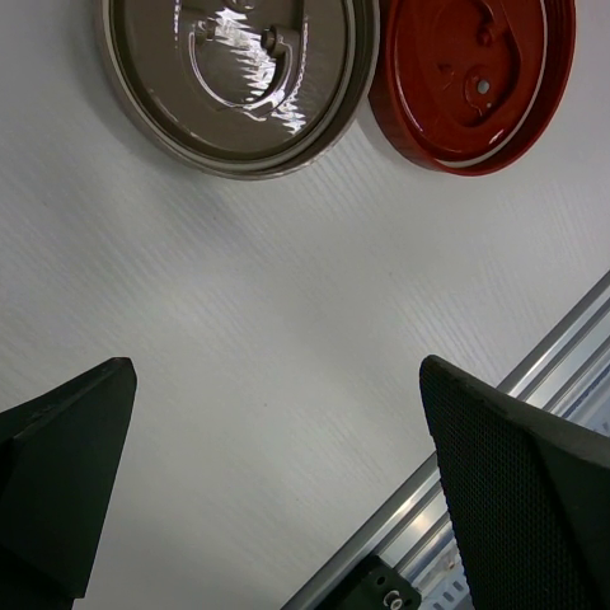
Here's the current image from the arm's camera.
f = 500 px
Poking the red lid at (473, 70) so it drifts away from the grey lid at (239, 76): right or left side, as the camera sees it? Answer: Left.
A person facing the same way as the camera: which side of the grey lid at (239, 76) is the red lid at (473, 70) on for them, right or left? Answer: Right.
